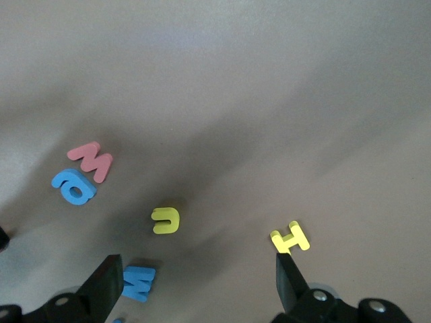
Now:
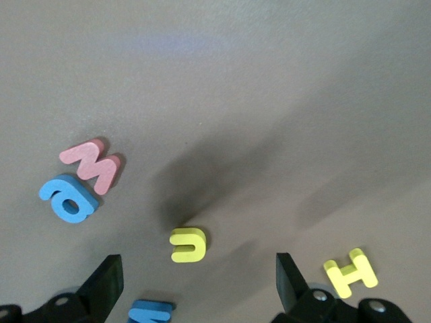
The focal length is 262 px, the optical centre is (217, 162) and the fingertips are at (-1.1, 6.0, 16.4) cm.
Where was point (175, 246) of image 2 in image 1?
[156, 221]
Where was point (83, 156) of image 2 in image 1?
[85, 154]
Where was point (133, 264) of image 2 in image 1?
[123, 236]
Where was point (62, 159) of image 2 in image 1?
[69, 157]
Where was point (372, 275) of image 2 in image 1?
[305, 240]
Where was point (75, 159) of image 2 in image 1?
[79, 157]
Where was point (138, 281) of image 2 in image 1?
[128, 250]
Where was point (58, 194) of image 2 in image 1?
[66, 183]
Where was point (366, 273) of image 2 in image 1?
[300, 239]
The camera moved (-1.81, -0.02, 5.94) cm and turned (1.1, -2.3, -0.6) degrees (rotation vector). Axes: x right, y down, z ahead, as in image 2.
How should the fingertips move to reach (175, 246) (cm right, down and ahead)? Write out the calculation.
In image 1: (156, 221)
Lens distortion: small
With the camera's turn undone = (156, 221) rotated by (-1.1, 2.3, 0.6) degrees = (166, 225)
Parallax in y = 225 - 246 = -21 px
Pixels from centre = 225 - 162 = 63 px
Depth = (focal length × move down - pixels from centre × move ahead) / parallax = (262 × (-0.02) - 63 × 5.94) / (-21) = (-5.24 - 374.22) / (-21) = -379.46 / (-21) = 18.1 cm
Right of the camera = (x - centre x) × depth / focal length = (175 - 217) × 18.1 / 262 = -2.9 cm
Down from the camera = (y - centre y) × depth / focal length = (246 - 162) × 18.1 / 262 = 5.8 cm
From the fingertips = (right, down, depth) - fingertips = (-2.9, 5.8, 18.1) - (-1.1, 6.0, 16.4) = (-1.8, -0.2, 1.7) cm
Between the fingers? no
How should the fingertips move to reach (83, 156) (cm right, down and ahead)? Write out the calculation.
In image 1: (85, 154)
Lens distortion: small
With the camera's turn undone = (85, 154) rotated by (-1.1, 2.3, 0.6) degrees = (98, 158)
Parallax in x = 98 - 83 = 15 px
Pixels from centre = 98 - 217 = -119 px
Depth = (focal length × move right - pixels from centre × move ahead) / parallax = (262 × (-1.81) - (-119) × 5.94) / 15 = (-474.22 - (-706.86)) / 15 = 232.64 / 15 = 15.5 cm
Right of the camera = (x - centre x) × depth / focal length = (83 - 217) × 15.5 / 262 = -7.9 cm
Down from the camera = (y - centre y) × depth / focal length = (156 - 162) × 15.5 / 262 = -0.4 cm
From the fingertips = (right, down, depth) - fingertips = (-7.9, -0.4, 15.5) - (-1.1, 6.0, 16.4) = (-6.8, -6.4, -0.9) cm
Between the fingers? no
